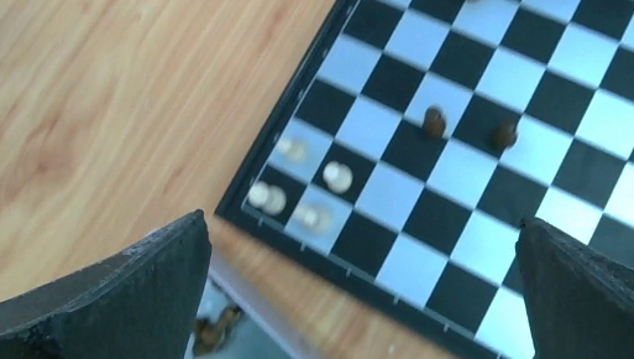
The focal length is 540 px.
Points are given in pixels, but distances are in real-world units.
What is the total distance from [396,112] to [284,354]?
0.18m

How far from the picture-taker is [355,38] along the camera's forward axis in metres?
0.38

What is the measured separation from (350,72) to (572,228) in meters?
0.18

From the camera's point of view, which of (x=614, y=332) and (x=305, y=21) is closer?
(x=614, y=332)

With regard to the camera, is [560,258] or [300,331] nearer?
[560,258]

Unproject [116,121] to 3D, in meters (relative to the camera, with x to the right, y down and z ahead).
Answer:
(-0.160, -0.047, 0.445)

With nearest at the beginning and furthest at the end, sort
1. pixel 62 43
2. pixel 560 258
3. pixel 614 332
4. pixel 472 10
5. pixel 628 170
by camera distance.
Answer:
pixel 614 332
pixel 560 258
pixel 628 170
pixel 472 10
pixel 62 43

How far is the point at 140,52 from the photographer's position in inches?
17.84

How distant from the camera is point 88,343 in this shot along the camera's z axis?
0.09 meters

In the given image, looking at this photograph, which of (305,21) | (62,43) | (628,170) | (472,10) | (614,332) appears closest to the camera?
(614,332)

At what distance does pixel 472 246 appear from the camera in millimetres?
334

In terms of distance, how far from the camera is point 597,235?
1.035 feet

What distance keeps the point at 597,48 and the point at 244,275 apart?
0.949 ft

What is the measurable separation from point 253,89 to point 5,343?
362mm

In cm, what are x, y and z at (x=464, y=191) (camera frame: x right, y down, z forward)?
(9.6, 0.8, 34.2)

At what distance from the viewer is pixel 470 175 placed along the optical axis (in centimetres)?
34.3

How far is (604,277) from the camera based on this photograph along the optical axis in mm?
96

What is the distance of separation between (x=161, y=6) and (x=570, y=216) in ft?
1.18

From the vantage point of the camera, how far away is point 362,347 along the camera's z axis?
36.1cm

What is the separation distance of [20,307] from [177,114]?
0.36 meters

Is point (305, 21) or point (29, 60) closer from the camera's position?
point (305, 21)

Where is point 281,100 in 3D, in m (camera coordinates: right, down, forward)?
(-0.025, -0.057, 0.388)

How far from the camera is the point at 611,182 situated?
12.56 inches
